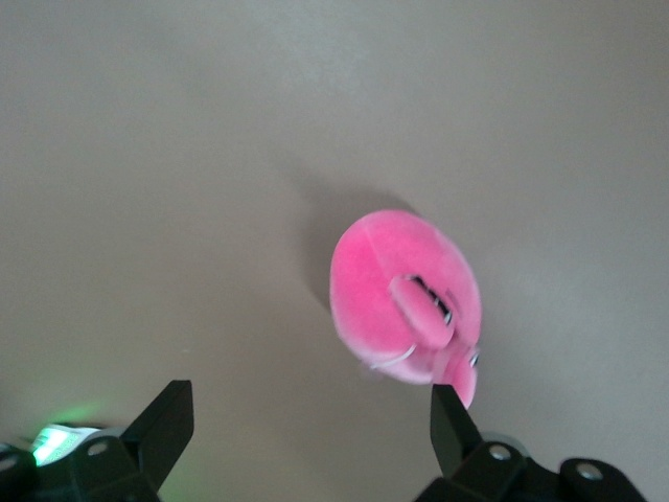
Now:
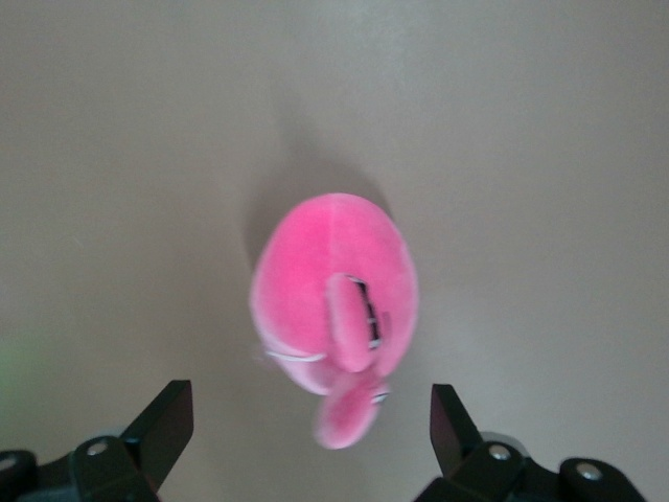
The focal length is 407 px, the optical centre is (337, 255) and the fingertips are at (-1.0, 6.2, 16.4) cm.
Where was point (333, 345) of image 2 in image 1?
[417, 334]
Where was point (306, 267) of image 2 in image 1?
[368, 285]
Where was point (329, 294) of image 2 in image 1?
[395, 297]
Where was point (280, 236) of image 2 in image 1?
[337, 271]
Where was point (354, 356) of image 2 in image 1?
[436, 335]
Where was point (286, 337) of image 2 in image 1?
[379, 346]
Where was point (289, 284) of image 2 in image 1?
[361, 305]
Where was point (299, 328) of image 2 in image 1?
[385, 335]
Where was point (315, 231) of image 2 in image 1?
[361, 254]
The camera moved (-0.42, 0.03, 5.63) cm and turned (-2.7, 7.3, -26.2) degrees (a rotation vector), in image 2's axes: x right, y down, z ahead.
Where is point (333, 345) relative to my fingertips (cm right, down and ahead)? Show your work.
In image 1: (417, 334)
Lens distortion: small
Corrected for the turn = (417, 334) rotated by (2.7, -7.3, 26.2) degrees = (328, 329)
Disparity in y = 329 − 345 = -16 px
Pixels from centre = 329 − 255 = 74 px
Depth = (focal length × move down − pixels from centre × move ahead) / disparity = (407 × 0.03 − 74 × 5.63) / (-16) = (12.21 − 416.62) / (-16) = -404.41 / (-16) = 25.3 cm
Right of the camera = (x − centre x) × depth / focal length = (333 − 337) × 25.3 / 407 = -0.2 cm
Down from the camera = (y − centre y) × depth / focal length = (345 − 255) × 25.3 / 407 = 5.6 cm
From the fingertips = (right, down, depth) − fingertips = (-0.2, 5.6, 25.3) − (-1.0, 6.2, 16.4) = (0.8, -0.6, 8.9) cm
Between the fingers? no
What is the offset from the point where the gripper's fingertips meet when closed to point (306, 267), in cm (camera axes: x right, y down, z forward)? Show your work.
In image 1: (368, 285)
Lens distortion: small
Corrected for the turn = (368, 285) rotated by (2.7, -7.3, 26.2) degrees = (306, 265)
Disparity in y = 265 − 267 = -2 px, too small to triangulate
Estimated depth ≈ 29.1 cm
Right of the camera = (x − centre x) × depth / focal length = (306 − 337) × 29.1 / 407 = -2.2 cm
Down from the camera = (y − centre y) × depth / focal length = (267 − 255) × 29.1 / 407 = 0.9 cm
From the fingertips = (right, down, depth) − fingertips = (-2.2, 0.9, 29.1) − (-1.0, 6.2, 16.4) = (-1.2, -5.3, 12.7) cm
Between the fingers? no
